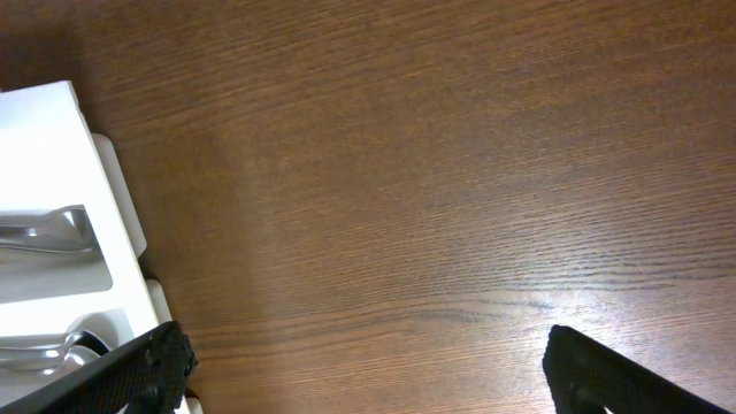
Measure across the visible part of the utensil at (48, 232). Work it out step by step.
True size ≈ 2.9 cm
Edges: (48, 213), (48, 252)
Size in the image = 252 - 213 = 39 px
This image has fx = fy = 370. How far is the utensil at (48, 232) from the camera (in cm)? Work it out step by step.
Distance = focal length * true size / size in the image = 370 * 2.9 / 39 = 27.5 cm
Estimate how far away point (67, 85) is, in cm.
18.7
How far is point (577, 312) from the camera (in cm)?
25.1
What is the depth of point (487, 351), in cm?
26.4
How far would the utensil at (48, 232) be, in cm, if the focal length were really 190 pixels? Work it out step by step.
Distance = focal length * true size / size in the image = 190 * 2.9 / 39 = 14.1 cm
